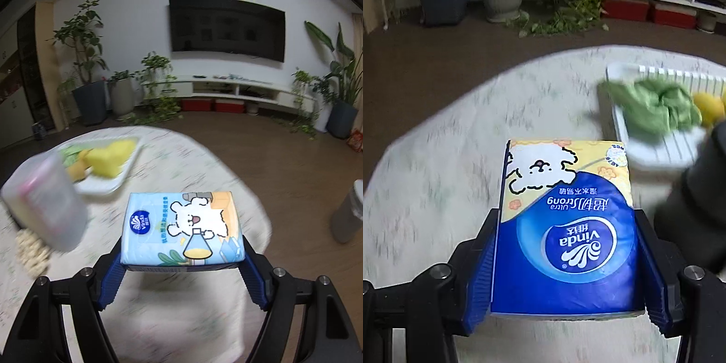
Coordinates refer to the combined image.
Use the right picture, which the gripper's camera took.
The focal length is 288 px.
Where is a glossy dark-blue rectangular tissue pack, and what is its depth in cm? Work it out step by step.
Location: (566, 223)
Edge pixels: (496, 229), (636, 229)
Size in the image = 636 - 496 = 140 px
Physical size ≈ 5.0 cm
Depth = focal length * physical size / size in the image = 288 * 5.0 / 140 = 10.3 cm
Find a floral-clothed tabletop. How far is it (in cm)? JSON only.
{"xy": [428, 200], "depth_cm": 25.0}
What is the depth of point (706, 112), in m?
0.344
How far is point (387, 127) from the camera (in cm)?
102.1
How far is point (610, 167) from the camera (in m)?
0.114
